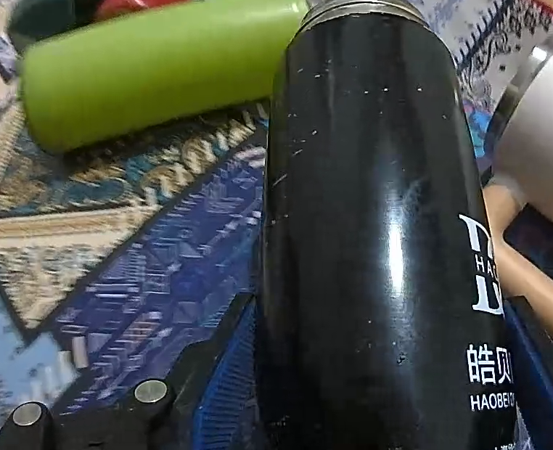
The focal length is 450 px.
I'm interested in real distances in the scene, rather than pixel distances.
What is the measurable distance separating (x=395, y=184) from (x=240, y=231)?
12.0cm

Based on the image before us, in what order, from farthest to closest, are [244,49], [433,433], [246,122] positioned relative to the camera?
1. [246,122]
2. [244,49]
3. [433,433]

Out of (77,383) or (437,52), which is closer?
(437,52)

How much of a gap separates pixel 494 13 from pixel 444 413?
1.367 feet

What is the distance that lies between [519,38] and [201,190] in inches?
13.41

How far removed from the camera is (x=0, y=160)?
257mm

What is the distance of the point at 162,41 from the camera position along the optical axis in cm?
21.2

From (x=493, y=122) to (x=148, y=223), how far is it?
0.167 m

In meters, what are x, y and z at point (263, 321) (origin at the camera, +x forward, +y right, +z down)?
(0.107, -0.004, 0.023)

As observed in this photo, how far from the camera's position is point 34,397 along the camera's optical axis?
172 mm

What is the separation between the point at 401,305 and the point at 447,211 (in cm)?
2.6

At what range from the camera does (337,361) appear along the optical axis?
0.279 feet

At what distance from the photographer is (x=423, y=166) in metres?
0.101

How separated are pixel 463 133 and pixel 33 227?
0.717ft

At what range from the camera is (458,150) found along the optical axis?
0.108m

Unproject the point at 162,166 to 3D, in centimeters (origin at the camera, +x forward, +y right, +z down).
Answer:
(23.7, -6.3, -3.0)

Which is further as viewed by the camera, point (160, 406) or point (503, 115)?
point (503, 115)

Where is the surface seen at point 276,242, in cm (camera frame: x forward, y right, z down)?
(11.0, 0.0, 0.4)

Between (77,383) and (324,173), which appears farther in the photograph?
(77,383)

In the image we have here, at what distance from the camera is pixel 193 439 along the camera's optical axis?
7.2 centimetres

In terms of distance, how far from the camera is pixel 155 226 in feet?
0.708

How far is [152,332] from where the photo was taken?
186mm

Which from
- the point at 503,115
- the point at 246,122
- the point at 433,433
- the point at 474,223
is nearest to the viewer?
the point at 433,433
